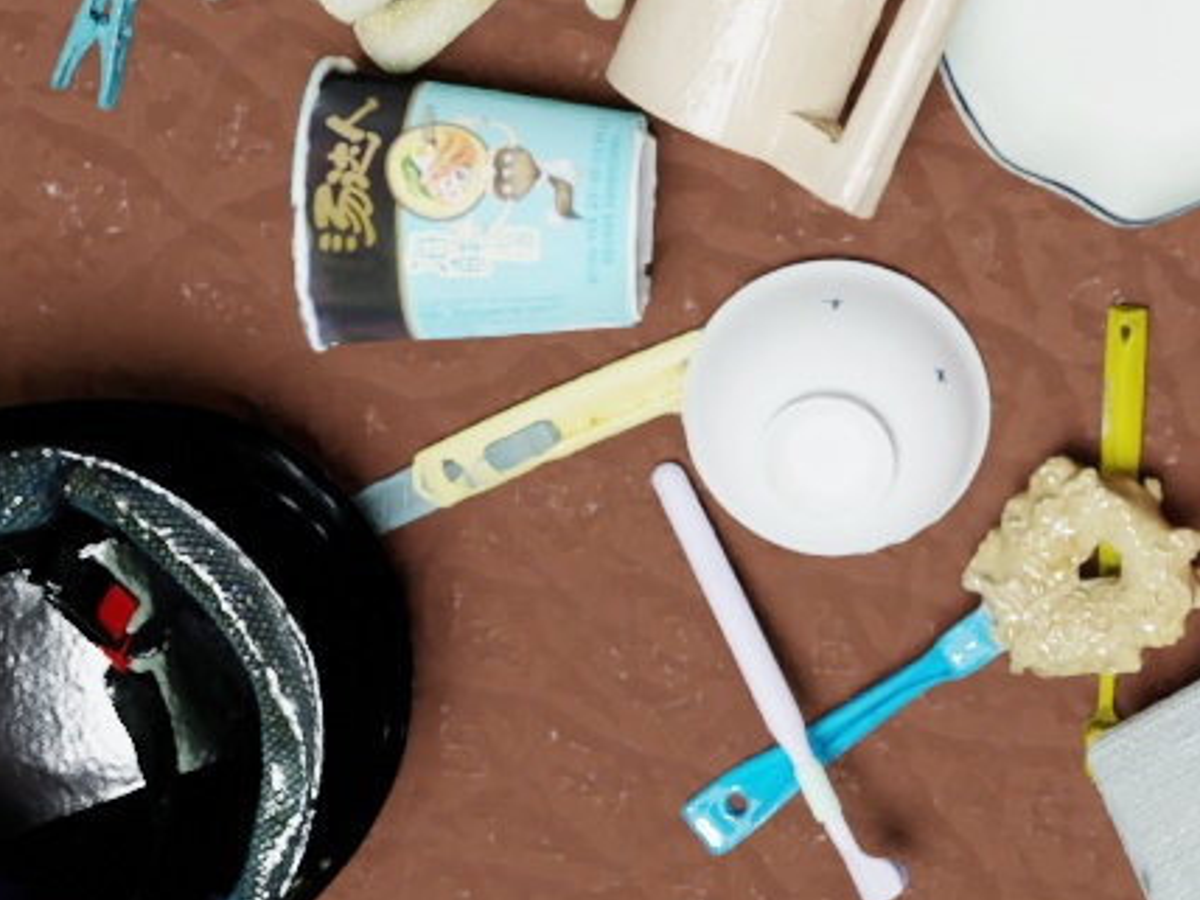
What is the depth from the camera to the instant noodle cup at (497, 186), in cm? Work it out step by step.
Opposite edges: (291, 202), (655, 202)
True size across the view ≈ 13.4 cm
Apparent size = 655 - 291 = 364 px
Focal length ≈ 2570 px
Depth = focal length × true size / apparent size = 2570 × 13.4 / 364 = 94.6 cm
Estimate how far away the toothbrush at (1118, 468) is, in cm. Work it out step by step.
Opposite edges: (1128, 302), (1104, 733)
True size across the view ≈ 16.5 cm
Apparent size = √((1128 - 1104)² + (733 - 302)²) = 432 px
Depth = focal length × true size / apparent size = 2570 × 16.5 / 432 = 98.2 cm
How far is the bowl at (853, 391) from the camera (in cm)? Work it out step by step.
Opposite edges: (679, 408), (991, 408)
True size across the view ≈ 11.6 cm
Apparent size = 991 - 679 = 312 px
Depth = focal length × true size / apparent size = 2570 × 11.6 / 312 = 95.6 cm
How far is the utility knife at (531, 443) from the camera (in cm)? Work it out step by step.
Opposite edges: (360, 505), (687, 370)
True size across the view ≈ 14.0 cm
Apparent size = √((687 - 360)² + (505 - 370)²) = 354 px
Depth = focal length × true size / apparent size = 2570 × 14.0 / 354 = 101.6 cm
